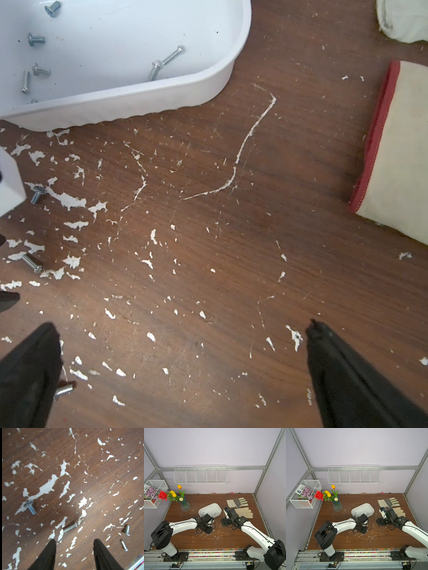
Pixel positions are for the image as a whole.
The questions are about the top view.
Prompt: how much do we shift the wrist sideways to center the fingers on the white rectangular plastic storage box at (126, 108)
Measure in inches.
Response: Left: 1.9 in

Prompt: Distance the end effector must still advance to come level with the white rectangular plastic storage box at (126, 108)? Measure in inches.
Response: 6.7 in

